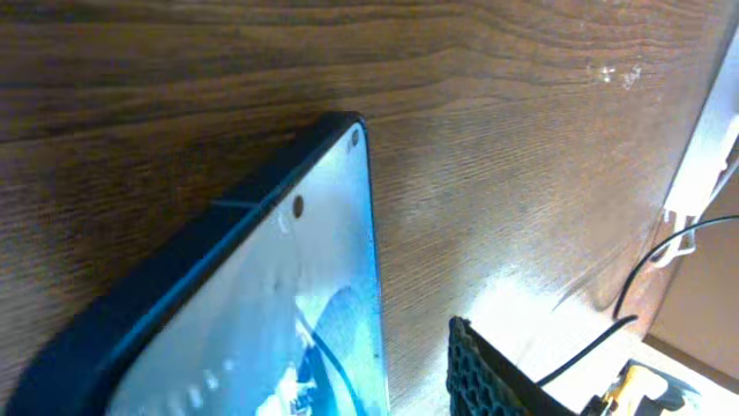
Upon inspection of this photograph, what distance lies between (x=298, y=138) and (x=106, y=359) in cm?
5.2

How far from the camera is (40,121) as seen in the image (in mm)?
55

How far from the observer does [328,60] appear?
0.083 metres

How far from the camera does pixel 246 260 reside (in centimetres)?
6.4

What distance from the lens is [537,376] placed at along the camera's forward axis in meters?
0.288

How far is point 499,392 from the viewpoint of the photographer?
0.061 meters

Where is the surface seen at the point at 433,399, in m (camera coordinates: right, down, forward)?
(0.030, 0.091, 0.179)

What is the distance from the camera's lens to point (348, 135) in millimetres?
83

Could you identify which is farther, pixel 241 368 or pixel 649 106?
pixel 649 106

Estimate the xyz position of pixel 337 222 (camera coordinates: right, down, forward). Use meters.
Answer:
(-0.007, 0.003, 0.082)

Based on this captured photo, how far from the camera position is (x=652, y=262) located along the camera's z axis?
46.6 cm

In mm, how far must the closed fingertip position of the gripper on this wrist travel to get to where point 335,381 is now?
16

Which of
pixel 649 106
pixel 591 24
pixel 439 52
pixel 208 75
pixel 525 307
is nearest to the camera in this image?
pixel 208 75

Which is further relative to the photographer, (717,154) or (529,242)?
(717,154)

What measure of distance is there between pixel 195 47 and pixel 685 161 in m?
0.460

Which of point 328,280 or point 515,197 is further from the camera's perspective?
point 515,197

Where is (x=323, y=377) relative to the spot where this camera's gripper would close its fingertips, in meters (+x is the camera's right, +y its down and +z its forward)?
(-0.011, 0.009, 0.000)

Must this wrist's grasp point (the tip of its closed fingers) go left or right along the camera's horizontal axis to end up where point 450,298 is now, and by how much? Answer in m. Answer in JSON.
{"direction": "right", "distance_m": 0.034}

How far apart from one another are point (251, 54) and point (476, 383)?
2.94 inches

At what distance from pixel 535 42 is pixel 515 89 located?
0.018 meters

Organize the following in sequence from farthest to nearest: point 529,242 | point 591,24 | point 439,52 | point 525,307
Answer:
1. point 525,307
2. point 529,242
3. point 591,24
4. point 439,52

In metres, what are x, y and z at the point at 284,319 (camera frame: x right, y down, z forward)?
(-0.018, 0.023, 0.076)

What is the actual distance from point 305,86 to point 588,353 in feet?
1.367

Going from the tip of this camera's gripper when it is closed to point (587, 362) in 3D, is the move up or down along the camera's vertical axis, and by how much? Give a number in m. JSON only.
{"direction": "down", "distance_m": 0.139}

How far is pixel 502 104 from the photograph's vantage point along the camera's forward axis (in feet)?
0.434

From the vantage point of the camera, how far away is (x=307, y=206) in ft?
0.243

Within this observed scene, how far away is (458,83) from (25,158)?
0.102m
